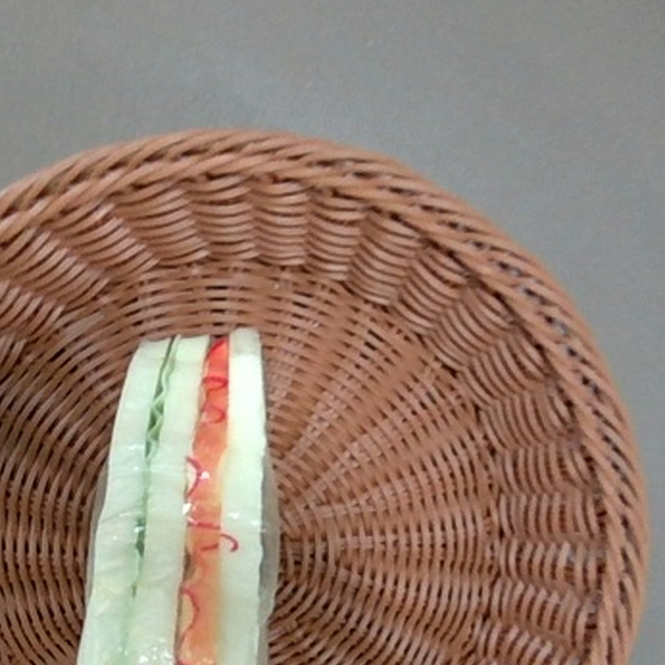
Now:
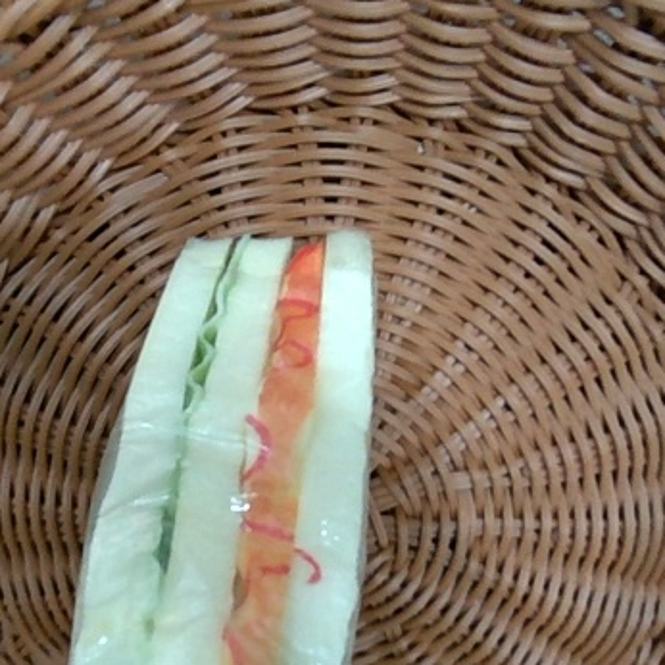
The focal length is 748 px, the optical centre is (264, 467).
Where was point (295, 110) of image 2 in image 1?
[189, 265]
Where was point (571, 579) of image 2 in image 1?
[413, 576]
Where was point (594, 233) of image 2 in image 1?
[402, 334]
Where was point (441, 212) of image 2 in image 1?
[294, 327]
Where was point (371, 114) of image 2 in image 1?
[242, 265]
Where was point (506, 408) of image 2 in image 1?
[351, 458]
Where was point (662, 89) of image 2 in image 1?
[415, 251]
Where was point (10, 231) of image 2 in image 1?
out of view
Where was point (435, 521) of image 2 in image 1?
[311, 542]
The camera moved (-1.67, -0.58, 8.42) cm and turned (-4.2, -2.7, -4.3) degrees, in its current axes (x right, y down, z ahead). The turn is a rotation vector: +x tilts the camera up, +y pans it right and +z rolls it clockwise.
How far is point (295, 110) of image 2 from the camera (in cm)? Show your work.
Match in image 1: (189, 265)
Lens distortion: small
Corrected for the turn = (189, 265) rotated by (4.2, 2.7, 4.3) degrees = (241, 202)
Shift in y = 202 - 110 = 92 px
Pixels from centre = 202 - 467 = -265 px
Depth = (focal length * move down - pixels from centre * move ahead) / shift = (748 * (-0.58) - (-265) * 8.42) / 92 = (-433.84 - (-2231.3)) / 92 = 1797.46 / 92 = 19.5 cm
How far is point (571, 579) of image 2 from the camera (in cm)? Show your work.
Match in image 1: (413, 576)
Lens distortion: small
Corrected for the turn = (413, 576) rotated by (4.2, 2.7, 4.3) degrees = (442, 534)
Shift in x = 442 - 571 = -129 px
Pixels from centre = 442 - 264 = 178 px
Depth = (focal length * move right - pixels from centre * move ahead) / shift = (748 * (-1.67) - 178 * 8.42) / (-129) = (-1249.16 - 1498.76) / (-129) = -2747.92 / (-129) = 21.3 cm
